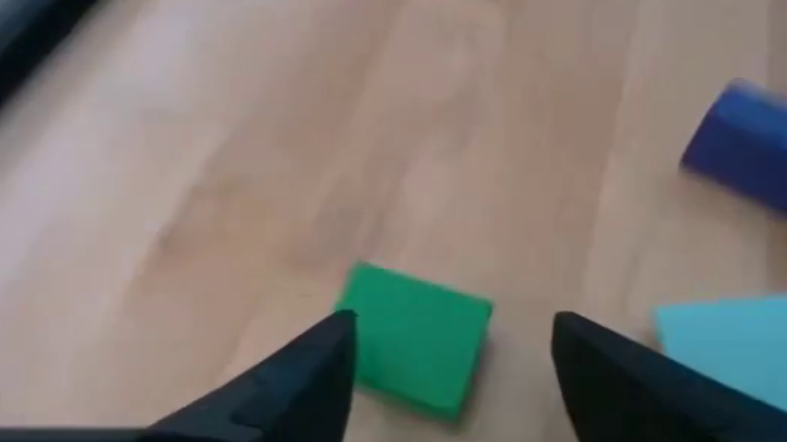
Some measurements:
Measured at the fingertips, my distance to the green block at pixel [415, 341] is 1.1 cm.
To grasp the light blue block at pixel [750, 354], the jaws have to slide right.
